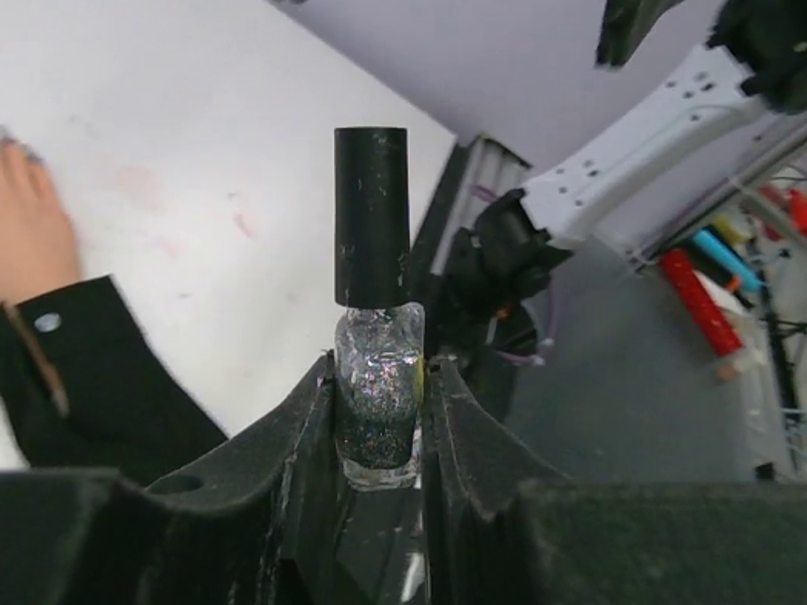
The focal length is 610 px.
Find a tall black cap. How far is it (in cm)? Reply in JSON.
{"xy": [370, 156], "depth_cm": 11.4}
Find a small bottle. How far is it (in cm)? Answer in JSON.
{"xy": [381, 327], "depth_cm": 11.5}
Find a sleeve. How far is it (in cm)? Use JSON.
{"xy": [127, 419], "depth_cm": 37.7}
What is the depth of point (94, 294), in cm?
40.8
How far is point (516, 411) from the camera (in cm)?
61.7
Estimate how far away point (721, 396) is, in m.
0.835
